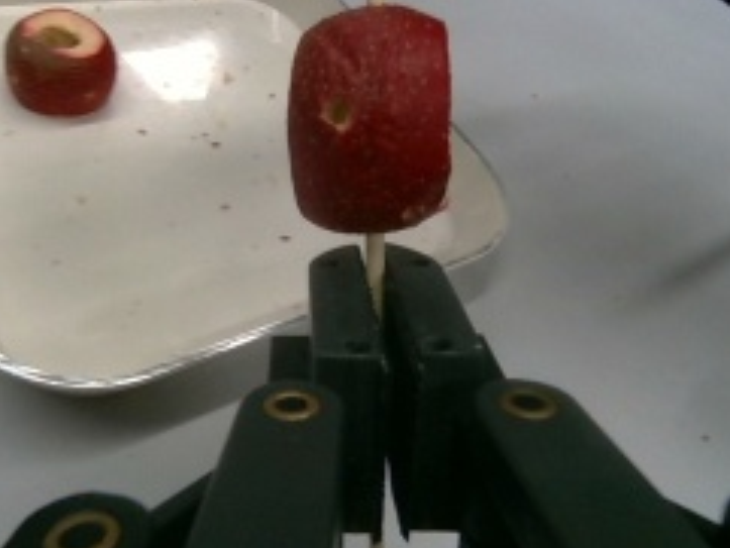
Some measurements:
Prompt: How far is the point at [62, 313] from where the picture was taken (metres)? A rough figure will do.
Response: 0.14 m

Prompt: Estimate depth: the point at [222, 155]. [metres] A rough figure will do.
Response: 0.19 m

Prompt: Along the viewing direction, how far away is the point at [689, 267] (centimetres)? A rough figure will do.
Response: 24 cm

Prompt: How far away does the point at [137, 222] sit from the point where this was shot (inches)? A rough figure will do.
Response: 6 in

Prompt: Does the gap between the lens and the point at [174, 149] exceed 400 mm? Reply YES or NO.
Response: NO

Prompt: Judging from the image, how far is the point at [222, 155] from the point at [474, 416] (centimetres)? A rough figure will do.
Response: 14 cm

